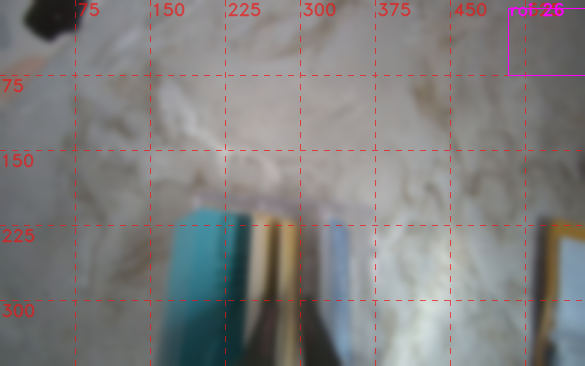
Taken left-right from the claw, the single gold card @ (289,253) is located 2 mm to the right.
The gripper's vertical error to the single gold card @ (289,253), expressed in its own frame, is 10 mm up.
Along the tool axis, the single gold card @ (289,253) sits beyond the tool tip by 25 mm.
